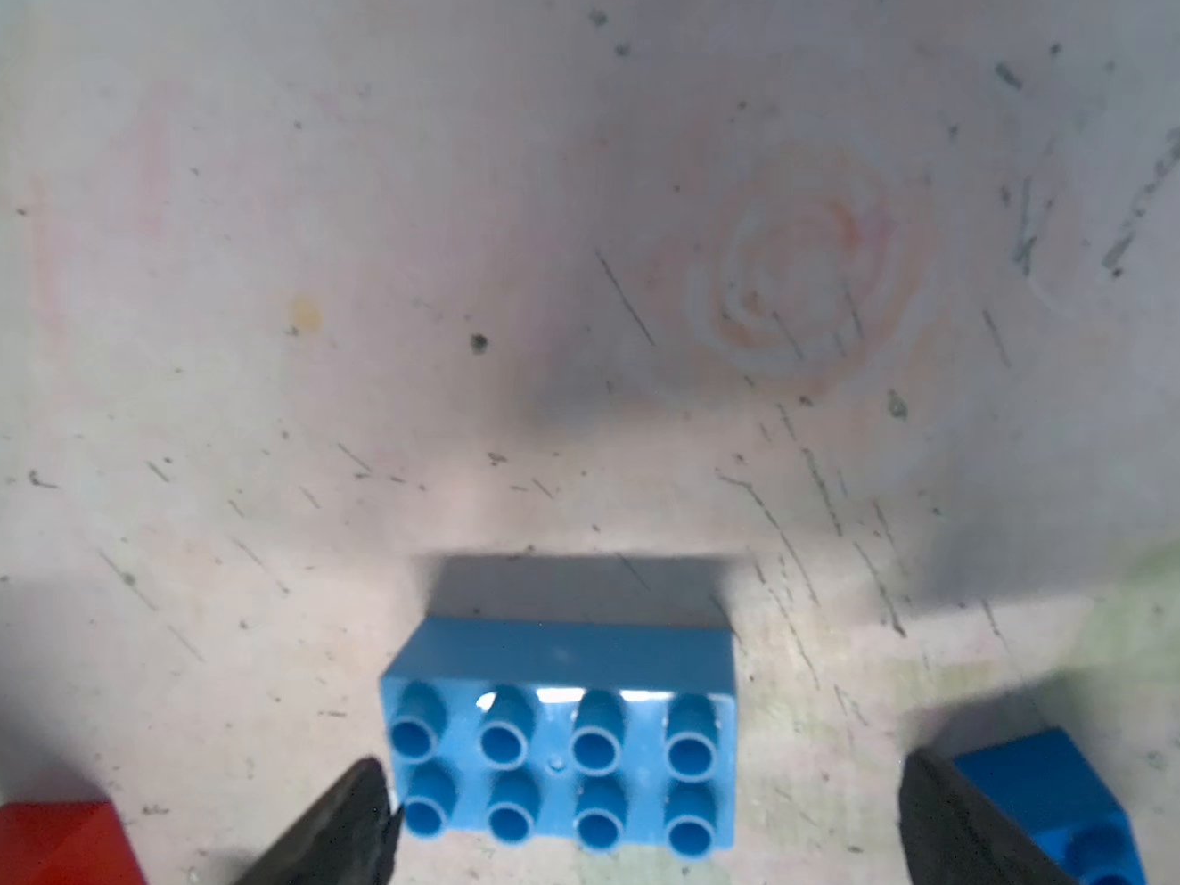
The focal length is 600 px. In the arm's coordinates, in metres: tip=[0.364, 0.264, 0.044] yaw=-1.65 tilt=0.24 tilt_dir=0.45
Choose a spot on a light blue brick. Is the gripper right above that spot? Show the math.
Light blue brick: pixel (560, 686)
Going straight down, the gripper lands at: (641, 740)
Offset right in the picture ≈ -0.015 m
Offset up in the picture ≈ 0.007 m
Picture right, in the arm's axes = (cos(yaw), sin(yaw)) = (cos(-1.65), sin(-1.65)) = (-0.079, -0.997)
Picture up, in the arm's axes = (-sin(yaw), cos(yaw)) = (0.997, -0.079)
Move = offset right * picture right + offset up * picture up = -0.015 * (-0.079, -0.997) + 0.007 * (0.997, -0.079) = (0.008, 0.014) m
Target = tip + move = (0.364, 0.264) + (0.008, 0.014) = (0.372, 0.278) m
Length of the move = sqrt(0.008^2 + 0.014^2) = 0.016 m
Lined up (within 0.02 m)? 0.016 < 0.02, so yes
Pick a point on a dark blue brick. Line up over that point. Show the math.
Dark blue brick: pixel (1064, 799)
Going straight down, the gripper lands at: (641, 740)
Offset right in the picture ≈ 0.074 m
Offset up in the picture ≈ -0.012 m
Picture right, in the arm's axes = (cos(yaw), sin(yaw)) = (cos(-1.65), sin(-1.65)) = (-0.079, -0.997)
Picture up, in the arm's axes = (-sin(yaw), cos(yaw)) = (0.997, -0.079)
Move = offset right * picture right + offset up * picture up = 0.074 * (-0.079, -0.997) + (-0.012) * (0.997, -0.079) = (-0.018, -0.073) m
Target = tip + move = (0.364, 0.264) + (-0.018, -0.073) = (0.346, 0.191) m
Length of the move = sqrt((-0.018)^2 + (-0.073)^2) = 0.075 m
Lined up before moving (within 0.02 m)? 0.075 >= 0.02, so no
